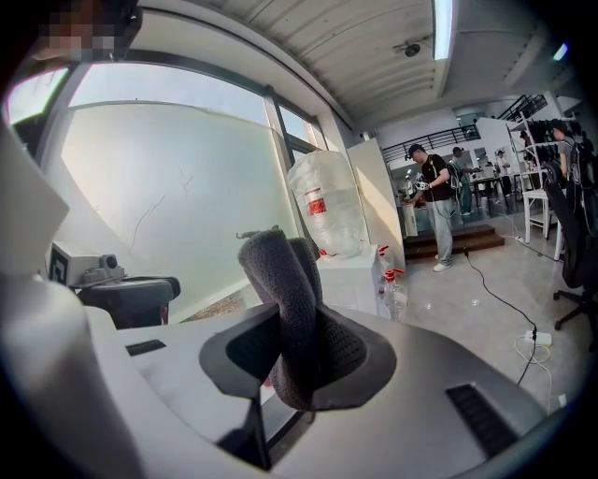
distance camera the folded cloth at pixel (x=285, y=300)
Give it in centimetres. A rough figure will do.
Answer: 9 centimetres.
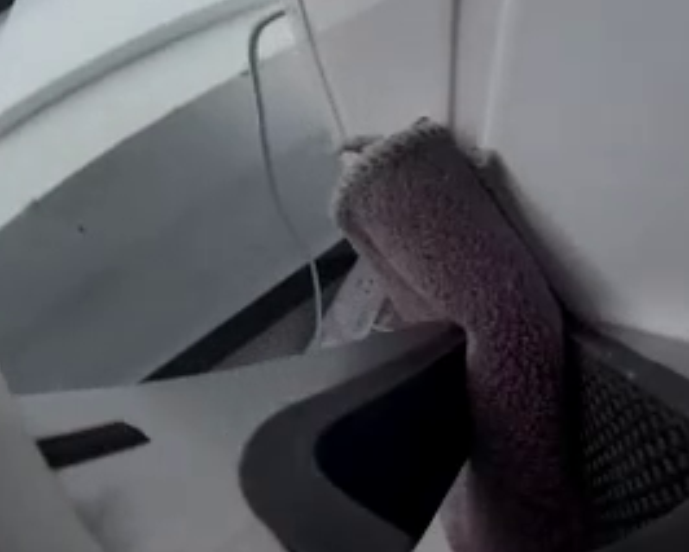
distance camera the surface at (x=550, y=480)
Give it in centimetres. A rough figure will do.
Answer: 8 centimetres.
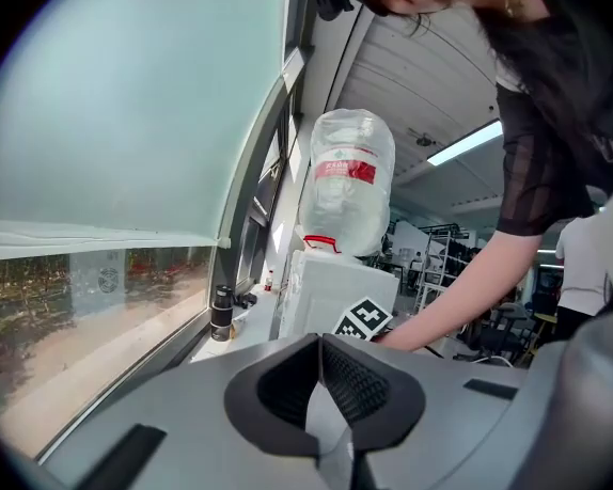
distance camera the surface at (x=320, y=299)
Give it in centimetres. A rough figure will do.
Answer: 36 centimetres.
